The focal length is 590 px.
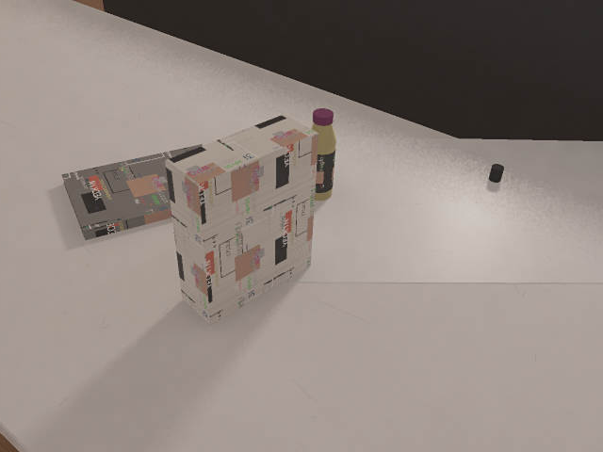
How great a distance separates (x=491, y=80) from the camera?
50.58 inches

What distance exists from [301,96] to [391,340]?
0.66m

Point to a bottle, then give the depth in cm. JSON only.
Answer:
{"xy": [324, 153], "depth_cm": 87.4}

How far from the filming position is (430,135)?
3.642 feet

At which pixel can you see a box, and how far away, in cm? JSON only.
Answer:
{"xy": [243, 214], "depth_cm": 65.7}

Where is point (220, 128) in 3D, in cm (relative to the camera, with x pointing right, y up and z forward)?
(-15.1, 18.1, 110.0)

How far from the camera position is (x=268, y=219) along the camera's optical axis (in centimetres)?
69.4

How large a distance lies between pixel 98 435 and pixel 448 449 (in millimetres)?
352

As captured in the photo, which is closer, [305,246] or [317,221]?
[305,246]

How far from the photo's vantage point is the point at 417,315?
739 mm

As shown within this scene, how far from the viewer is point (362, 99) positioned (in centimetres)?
152.2

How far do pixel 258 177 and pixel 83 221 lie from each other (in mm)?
329

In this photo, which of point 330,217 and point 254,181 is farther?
point 330,217

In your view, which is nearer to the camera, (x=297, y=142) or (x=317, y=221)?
(x=297, y=142)

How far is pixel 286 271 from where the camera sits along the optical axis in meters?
0.77

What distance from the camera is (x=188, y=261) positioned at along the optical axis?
68.3cm

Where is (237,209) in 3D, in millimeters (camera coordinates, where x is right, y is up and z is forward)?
(-69, 18, 647)

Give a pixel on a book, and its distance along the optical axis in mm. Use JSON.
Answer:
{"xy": [121, 194], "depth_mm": 895}

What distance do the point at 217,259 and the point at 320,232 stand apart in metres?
0.24

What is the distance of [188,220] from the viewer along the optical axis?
639 millimetres
